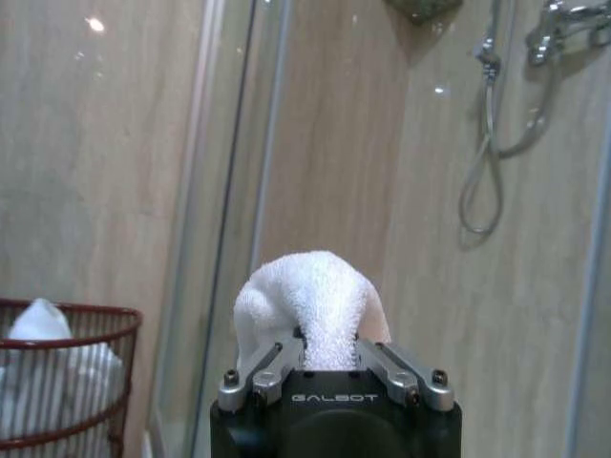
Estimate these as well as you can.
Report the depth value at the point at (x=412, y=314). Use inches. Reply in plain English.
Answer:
The point at (x=412, y=314) sits about 45.4 in away.
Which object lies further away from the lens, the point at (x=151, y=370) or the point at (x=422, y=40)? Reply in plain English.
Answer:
The point at (x=422, y=40), by depth.
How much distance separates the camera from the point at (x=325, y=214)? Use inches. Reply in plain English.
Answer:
46.5 in from the camera.
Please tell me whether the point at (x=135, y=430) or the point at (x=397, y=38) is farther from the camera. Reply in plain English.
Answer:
It would be the point at (x=397, y=38).
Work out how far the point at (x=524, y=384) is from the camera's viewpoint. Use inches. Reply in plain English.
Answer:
Estimated at 32.6 in.
